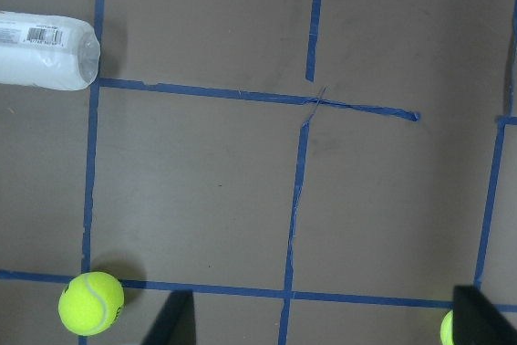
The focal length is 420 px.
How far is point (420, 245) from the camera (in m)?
0.52
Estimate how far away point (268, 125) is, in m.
0.50
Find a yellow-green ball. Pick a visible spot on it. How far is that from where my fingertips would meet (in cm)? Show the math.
Where the fingertips would meet: at (320, 297), depth ≈ 16.0 cm
Yellow-green ball: at (91, 300), depth ≈ 45.2 cm
Ahead = object depth − fingertip depth = 45.2 − 16.0 = 29.2 cm
Right of the fingertips ≈ -22.3 cm
Down from the fingertips ≈ 10.9 cm
Total distance = √(ahead² + right² + down²) = √(29.2² + (-22.3)² + 10.9²) = 38.3 cm
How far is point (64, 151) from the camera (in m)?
0.49
